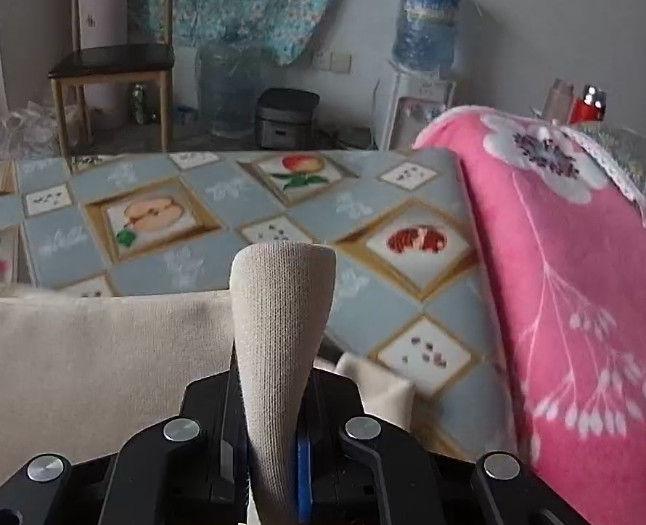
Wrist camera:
The depth of the patterned bedcover at (188, 205) is 49 cm.
The distance from the camera to the pink blanket at (626, 306) comes out to 39 cm.
The camera sees the point at (514, 327) at a depth of 38 cm.
From the viewpoint of this photo, the point at (549, 176) is 58 cm away.
The depth at the point at (39, 57) is 139 cm.
